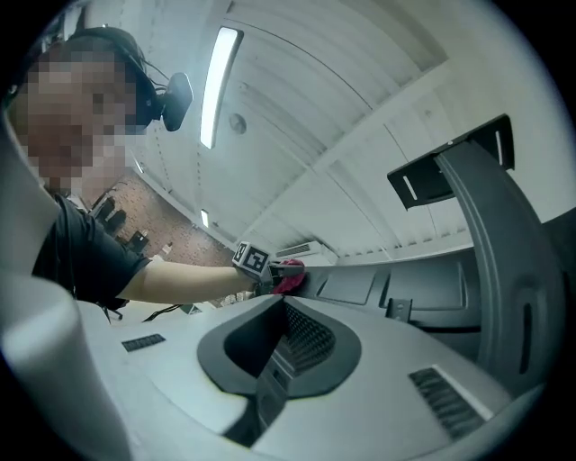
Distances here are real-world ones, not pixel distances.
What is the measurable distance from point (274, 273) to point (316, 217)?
179.6 centimetres

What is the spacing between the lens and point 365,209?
1.531m

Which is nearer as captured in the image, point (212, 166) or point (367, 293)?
point (367, 293)

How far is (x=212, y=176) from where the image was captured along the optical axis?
2.282m

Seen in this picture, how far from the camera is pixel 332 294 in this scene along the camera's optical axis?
0.906ft

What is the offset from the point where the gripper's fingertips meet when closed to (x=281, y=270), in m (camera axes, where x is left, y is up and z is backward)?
(0.007, -0.061, -0.256)

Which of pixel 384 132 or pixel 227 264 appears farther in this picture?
pixel 227 264

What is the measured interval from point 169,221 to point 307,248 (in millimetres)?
4204

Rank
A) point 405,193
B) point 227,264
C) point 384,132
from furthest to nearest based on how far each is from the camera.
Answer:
1. point 227,264
2. point 384,132
3. point 405,193

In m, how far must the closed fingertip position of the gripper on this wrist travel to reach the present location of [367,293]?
0.205

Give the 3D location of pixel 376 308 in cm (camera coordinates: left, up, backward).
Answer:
(-14.7, -13.0, -17.9)

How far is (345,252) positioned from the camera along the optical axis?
7.974ft

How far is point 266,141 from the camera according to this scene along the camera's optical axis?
4.523 feet

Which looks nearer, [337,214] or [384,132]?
[384,132]

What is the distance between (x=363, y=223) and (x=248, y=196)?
189.5cm

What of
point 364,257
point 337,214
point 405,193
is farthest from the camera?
point 364,257

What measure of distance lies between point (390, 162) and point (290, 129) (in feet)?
3.308

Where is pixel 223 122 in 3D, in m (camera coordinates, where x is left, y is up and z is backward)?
(0.777, 1.323, -1.337)

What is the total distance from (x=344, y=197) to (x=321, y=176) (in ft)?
1.254

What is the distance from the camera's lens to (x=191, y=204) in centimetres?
394.6

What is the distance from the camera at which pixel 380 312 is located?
16.8 centimetres

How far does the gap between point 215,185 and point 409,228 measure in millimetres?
3326

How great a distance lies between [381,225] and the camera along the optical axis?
1.589 m

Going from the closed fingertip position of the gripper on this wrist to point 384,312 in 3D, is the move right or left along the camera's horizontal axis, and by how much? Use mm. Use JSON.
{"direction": "right", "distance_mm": 159}

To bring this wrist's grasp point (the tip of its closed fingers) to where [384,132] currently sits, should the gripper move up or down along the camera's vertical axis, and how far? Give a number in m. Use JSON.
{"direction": "up", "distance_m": 0.853}

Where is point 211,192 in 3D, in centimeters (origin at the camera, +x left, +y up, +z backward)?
(166.4, 81.7, -276.2)

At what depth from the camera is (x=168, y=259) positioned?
10.543 ft
